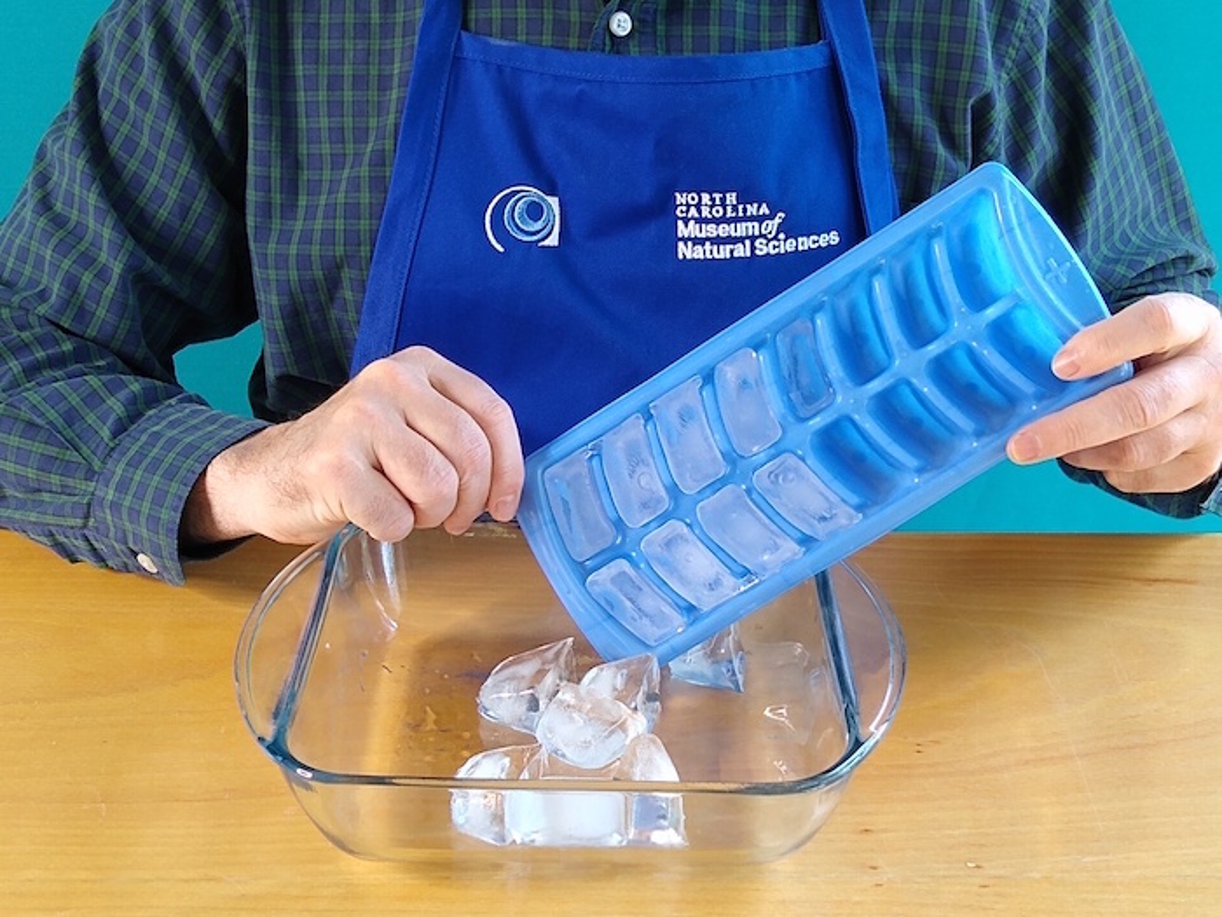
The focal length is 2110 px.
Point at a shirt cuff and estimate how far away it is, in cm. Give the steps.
Location: (157, 484)
Edges: (112, 566), (203, 404)
Apparent size = √((203 - 112)² + (566 - 404)²) = 186 px
Real size ≈ 8.6 cm
Depth = focal length × real size / apparent size = 2110 × 8.6 / 186 = 97.6 cm
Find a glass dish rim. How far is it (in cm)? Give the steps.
Location: (538, 786)
Edges: (234, 682), (884, 734)
Apparent size = √((884 - 234)² + (734 - 682)²) = 652 px
Real size ≈ 25.6 cm
Depth = focal length × real size / apparent size = 2110 × 25.6 / 652 = 82.8 cm
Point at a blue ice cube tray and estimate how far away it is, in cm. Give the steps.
Location: (812, 420)
Edges: (561, 592), (1069, 247)
Apparent size = √((1069 - 561)² + (592 - 247)²) = 614 px
Real size ≈ 24.5 cm
Depth = focal length × real size / apparent size = 2110 × 24.5 / 614 = 84.2 cm
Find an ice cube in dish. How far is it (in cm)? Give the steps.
Location: (526, 685)
Edges: (487, 717), (571, 645)
Apparent size = √((571 - 487)² + (717 - 645)²) = 111 px
Real size ≈ 4.7 cm
Depth = focal length × real size / apparent size = 2110 × 4.7 / 111 = 89.3 cm
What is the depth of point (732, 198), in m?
1.015
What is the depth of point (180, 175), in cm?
106.1
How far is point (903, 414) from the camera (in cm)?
82.4
